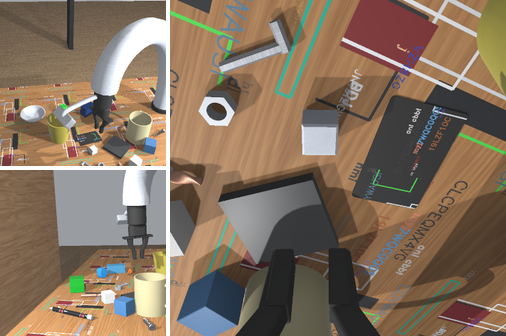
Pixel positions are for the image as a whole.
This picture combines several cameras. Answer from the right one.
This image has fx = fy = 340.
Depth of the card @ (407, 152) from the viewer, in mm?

242 mm

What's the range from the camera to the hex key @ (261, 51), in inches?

7.6 in

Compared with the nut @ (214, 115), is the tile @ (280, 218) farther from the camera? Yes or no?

Yes

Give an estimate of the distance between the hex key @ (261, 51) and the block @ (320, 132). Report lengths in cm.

5.7 cm

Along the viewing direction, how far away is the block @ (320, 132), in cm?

20.5 cm

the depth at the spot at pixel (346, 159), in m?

0.244 m

